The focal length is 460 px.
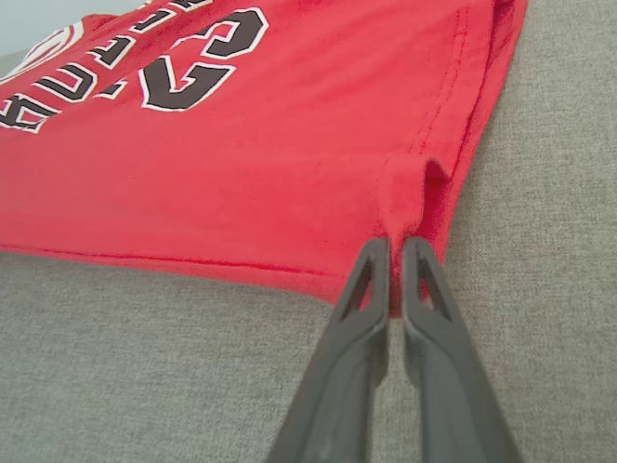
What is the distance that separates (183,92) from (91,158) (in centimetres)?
5.4

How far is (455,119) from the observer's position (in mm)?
162

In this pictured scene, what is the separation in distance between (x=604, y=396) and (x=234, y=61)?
22.4cm

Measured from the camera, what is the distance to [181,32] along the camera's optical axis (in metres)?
0.300

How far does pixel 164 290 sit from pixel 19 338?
0.068m

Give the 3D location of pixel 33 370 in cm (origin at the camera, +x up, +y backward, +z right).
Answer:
(-5.2, -19.9, -10.2)

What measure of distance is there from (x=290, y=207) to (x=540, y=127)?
0.097m

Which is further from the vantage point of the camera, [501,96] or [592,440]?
[501,96]

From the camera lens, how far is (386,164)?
0.141 m

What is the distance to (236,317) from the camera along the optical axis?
170 millimetres

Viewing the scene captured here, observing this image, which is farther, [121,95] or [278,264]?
[121,95]

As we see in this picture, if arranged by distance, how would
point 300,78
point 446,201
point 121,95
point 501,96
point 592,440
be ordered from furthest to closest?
point 121,95, point 300,78, point 501,96, point 446,201, point 592,440

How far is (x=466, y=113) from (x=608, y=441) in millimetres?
115

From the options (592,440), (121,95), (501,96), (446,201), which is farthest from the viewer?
(121,95)

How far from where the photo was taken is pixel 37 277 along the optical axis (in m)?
0.225

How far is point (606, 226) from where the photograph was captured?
12.8 centimetres

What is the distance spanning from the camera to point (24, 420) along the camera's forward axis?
0.622ft

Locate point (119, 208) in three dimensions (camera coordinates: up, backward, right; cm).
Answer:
(1.0, -20.0, -7.3)

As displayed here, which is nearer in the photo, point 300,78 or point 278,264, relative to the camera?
point 278,264

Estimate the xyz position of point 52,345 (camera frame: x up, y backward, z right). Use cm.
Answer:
(-4.3, -20.1, -9.6)

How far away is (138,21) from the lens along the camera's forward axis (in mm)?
316

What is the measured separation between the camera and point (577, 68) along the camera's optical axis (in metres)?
0.165

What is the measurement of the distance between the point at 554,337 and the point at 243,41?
219mm
